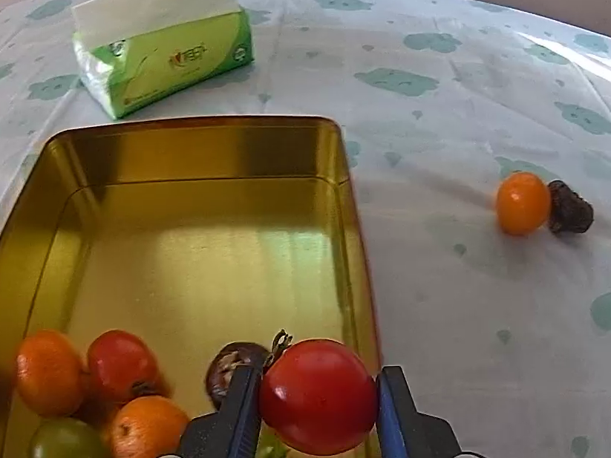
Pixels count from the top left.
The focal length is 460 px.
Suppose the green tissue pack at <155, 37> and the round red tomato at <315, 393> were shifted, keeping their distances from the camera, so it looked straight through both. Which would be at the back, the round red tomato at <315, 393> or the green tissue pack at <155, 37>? the green tissue pack
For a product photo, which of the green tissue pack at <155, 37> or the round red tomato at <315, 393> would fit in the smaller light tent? the round red tomato
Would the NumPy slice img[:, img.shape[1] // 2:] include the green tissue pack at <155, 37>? no
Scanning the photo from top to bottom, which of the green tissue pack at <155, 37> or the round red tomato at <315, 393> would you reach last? the round red tomato
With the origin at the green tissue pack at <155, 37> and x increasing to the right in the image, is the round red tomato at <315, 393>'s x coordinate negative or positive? positive
